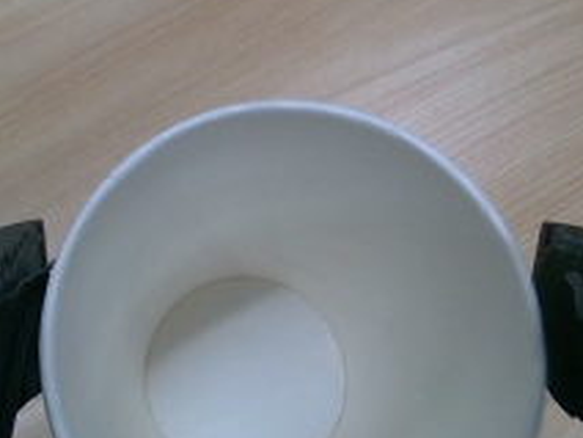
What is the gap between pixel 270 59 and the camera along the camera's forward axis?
193 mm

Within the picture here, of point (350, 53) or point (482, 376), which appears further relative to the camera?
point (350, 53)

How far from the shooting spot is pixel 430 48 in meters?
0.20

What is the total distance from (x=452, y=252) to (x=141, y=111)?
0.391ft

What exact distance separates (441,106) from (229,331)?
0.327 feet

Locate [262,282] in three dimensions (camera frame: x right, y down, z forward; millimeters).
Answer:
(-8, 17, 158)

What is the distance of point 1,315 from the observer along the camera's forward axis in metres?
0.07

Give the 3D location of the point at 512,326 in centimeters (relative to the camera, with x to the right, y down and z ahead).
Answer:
(2.9, 1.4, 8.2)

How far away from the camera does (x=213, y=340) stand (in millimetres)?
154

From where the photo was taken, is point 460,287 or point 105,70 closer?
point 460,287

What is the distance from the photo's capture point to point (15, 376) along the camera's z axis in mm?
78

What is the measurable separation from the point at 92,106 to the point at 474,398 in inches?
5.47

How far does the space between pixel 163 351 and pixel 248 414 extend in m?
0.03

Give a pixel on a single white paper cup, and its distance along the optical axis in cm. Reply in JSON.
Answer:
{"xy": [243, 381], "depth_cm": 15.2}

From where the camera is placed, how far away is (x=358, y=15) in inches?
8.02

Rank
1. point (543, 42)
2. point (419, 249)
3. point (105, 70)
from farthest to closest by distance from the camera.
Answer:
point (543, 42) > point (105, 70) > point (419, 249)

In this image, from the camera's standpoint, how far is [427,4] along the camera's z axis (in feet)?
0.69

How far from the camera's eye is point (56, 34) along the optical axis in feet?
0.60
